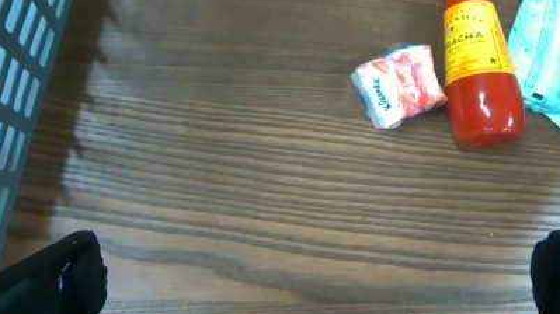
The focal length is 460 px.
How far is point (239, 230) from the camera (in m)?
0.359
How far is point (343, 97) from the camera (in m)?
0.401
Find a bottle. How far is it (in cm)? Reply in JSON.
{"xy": [482, 80], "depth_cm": 36.9}
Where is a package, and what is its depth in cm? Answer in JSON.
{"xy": [553, 21], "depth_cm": 42.7}
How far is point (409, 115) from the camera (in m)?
0.385
